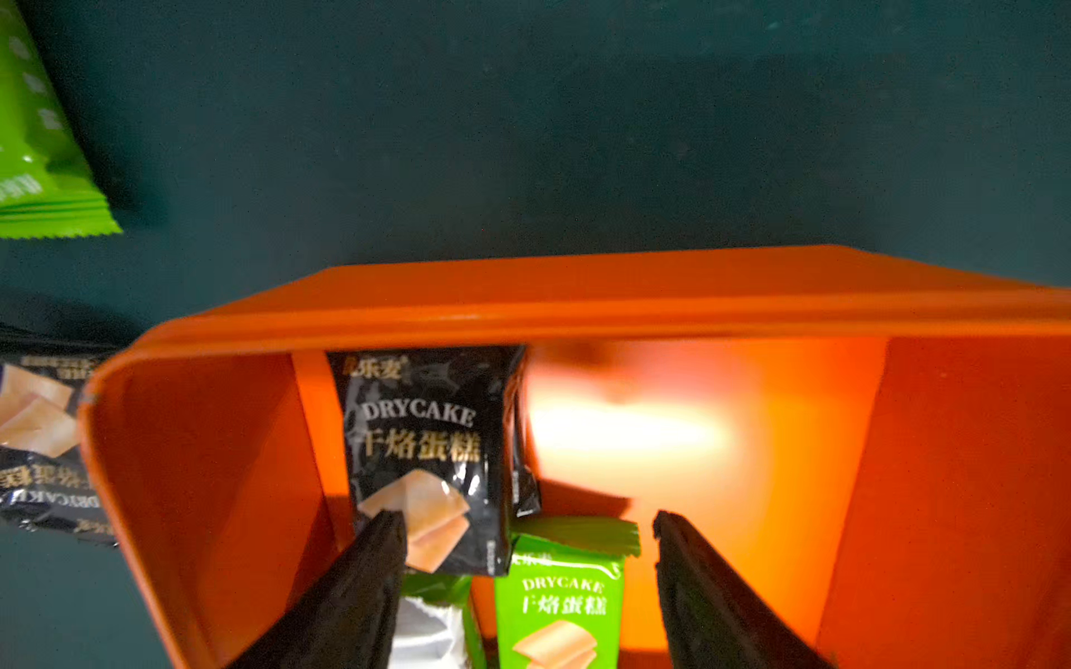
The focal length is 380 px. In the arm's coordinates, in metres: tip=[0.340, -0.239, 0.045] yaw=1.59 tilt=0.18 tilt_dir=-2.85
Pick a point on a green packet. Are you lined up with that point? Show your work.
Green packet: pixel (559, 595)
Going straight down, the gripper lands at: (535, 475)
Gap right in the picture ≈ 0.008 m
Gap up in the picture ≈ -0.037 m
Picture right, in the arm's axes = (cos(yaw), sin(yaw)) = (cos(1.59), sin(1.59)) = (-0.019, 1.000)
Picture up, in the arm's axes = (-sin(yaw), cos(yaw)) = (-1.000, -0.019)
Move = gap right × picture right + gap up × picture up = 0.008 × (-0.019, 1.000) + (-0.037) × (-1.000, -0.019) = (0.037, 0.009) m
Goal = tip + move = (0.340, -0.239) + (0.037, 0.009) = (0.377, -0.230) m
Distance to move = √(0.037² + 0.009²) = 0.038 m
Lined up (within 0.02 m)? 0.038 ≥ 0.02, so no
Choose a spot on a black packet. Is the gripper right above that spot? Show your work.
Black packet: pixel (429, 402)
Going straight down, the gripper lands at: (535, 475)
Gap right in the picture ≈ -0.025 m
Gap up in the picture ≈ 0.032 m
Picture right, in the arm's axes = (cos(yaw), sin(yaw)) = (cos(1.59), sin(1.59)) = (-0.019, 1.000)
Picture up, in the arm's axes = (-sin(yaw), cos(yaw)) = (-1.000, -0.019)
Move = gap right × picture right + gap up × picture up = -0.025 × (-0.019, 1.000) + 0.032 × (-1.000, -0.019) = (-0.032, -0.026) m
Goal = tip + move = (0.340, -0.239) + (-0.032, -0.026) = (0.308, -0.265) m
Distance to move = √((-0.032)² + (-0.026)²) = 0.041 m
Lined up (within 0.02 m)? 0.041 ≥ 0.02, so no
